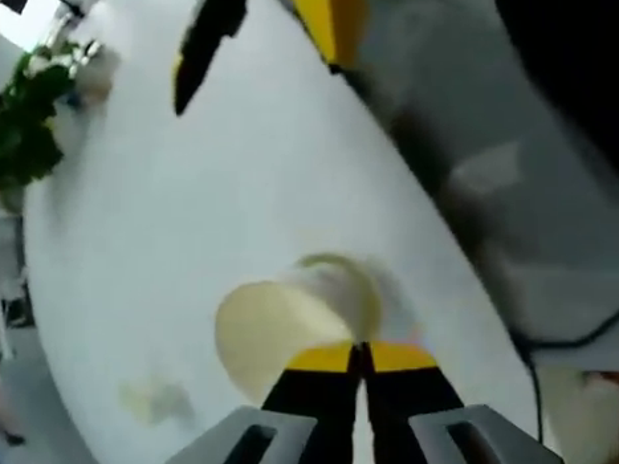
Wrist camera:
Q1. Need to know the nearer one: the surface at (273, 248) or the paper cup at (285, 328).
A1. paper cup at (285, 328)

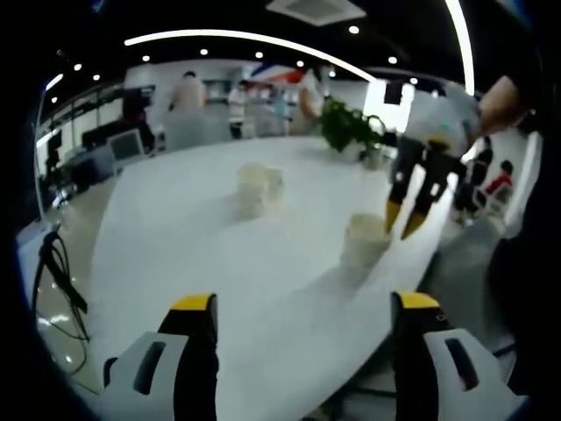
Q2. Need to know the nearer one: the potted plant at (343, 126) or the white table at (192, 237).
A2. white table

